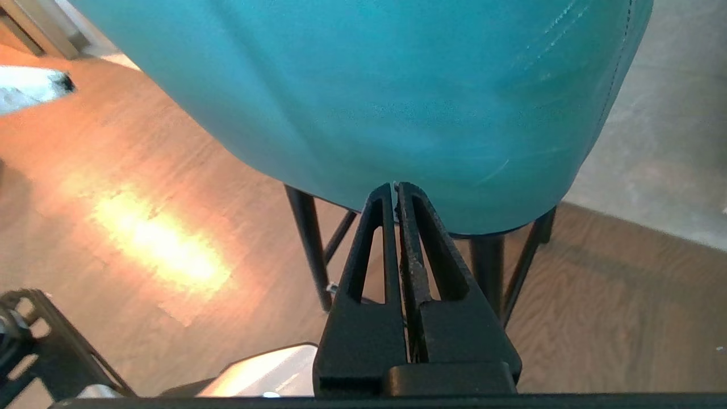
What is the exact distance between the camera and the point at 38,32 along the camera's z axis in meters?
2.001

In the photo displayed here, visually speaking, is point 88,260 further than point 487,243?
Yes

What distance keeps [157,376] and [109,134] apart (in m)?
1.119

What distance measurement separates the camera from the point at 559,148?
0.191 m

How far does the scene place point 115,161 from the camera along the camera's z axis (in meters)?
1.391

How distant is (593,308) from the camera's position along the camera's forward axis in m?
0.751

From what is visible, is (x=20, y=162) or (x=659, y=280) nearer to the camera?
(x=659, y=280)

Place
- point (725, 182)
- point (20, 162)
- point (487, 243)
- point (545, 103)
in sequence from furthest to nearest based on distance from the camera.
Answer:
1. point (20, 162)
2. point (725, 182)
3. point (487, 243)
4. point (545, 103)

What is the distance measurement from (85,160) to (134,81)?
52.5 centimetres

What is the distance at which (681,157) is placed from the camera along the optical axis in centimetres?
91.8

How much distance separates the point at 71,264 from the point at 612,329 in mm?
1481

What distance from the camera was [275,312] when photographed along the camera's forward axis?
894 millimetres

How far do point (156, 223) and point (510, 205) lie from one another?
1.186 meters

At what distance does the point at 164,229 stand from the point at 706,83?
1680 millimetres

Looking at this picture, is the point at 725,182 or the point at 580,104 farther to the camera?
the point at 725,182

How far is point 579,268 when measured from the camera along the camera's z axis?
31.68 inches

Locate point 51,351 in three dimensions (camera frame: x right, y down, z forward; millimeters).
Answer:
(-354, 164, 406)

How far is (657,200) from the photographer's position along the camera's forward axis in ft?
2.826

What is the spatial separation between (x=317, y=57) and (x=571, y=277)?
825 millimetres

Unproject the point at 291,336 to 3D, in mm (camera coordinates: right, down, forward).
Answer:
(-173, 306, 854)

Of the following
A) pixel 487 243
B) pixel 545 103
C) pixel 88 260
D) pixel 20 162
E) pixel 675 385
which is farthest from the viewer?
pixel 20 162

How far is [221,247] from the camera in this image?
1.044m

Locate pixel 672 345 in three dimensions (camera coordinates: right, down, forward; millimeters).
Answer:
(585, 264, 682)
